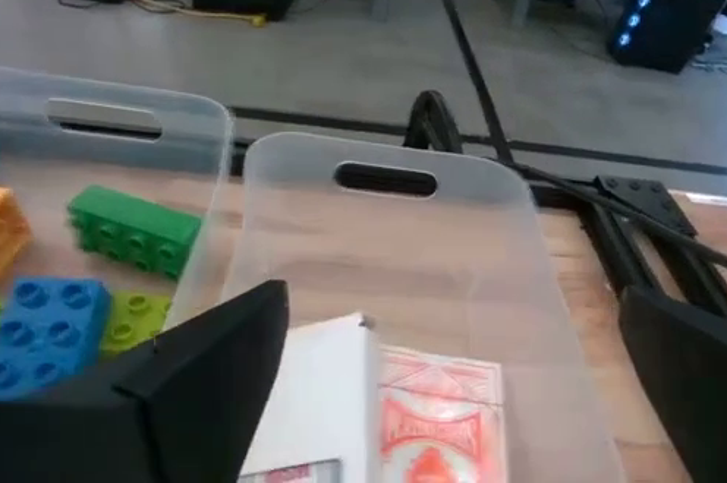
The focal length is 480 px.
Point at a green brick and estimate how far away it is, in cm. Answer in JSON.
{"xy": [137, 231], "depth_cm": 24.0}
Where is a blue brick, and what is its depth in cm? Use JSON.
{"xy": [49, 327], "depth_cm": 19.1}
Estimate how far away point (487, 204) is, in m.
0.31
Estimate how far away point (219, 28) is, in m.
2.36
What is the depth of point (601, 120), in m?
2.45
